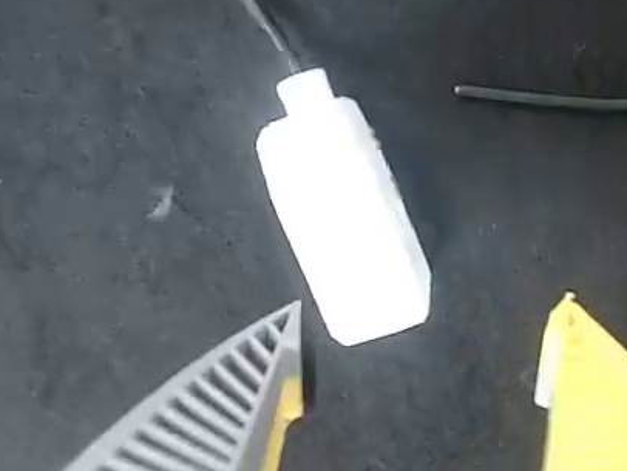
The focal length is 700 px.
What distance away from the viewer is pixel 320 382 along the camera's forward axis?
17.8 centimetres

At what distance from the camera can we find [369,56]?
15.3 centimetres

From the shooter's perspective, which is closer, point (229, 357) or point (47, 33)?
point (229, 357)

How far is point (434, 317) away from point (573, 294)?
1.30 inches

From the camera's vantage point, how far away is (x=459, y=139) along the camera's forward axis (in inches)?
6.16

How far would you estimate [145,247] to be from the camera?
173 millimetres

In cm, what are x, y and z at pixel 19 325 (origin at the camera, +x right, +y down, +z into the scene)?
(-7.4, 2.3, 18.3)

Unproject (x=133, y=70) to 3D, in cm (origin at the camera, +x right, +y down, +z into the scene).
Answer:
(-4.0, -3.7, 16.0)

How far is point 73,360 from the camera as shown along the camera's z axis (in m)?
0.184

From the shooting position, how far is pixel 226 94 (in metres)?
0.159

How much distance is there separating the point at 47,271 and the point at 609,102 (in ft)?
0.453

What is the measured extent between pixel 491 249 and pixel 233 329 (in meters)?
0.066

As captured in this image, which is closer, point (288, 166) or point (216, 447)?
point (216, 447)

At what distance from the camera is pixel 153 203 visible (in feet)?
0.554

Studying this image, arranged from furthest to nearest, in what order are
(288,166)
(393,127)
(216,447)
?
(393,127) → (288,166) → (216,447)

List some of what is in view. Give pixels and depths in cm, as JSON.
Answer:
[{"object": "white plug", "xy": [338, 226], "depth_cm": 13.7}]

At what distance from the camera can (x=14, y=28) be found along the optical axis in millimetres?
160

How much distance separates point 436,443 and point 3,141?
0.129 m
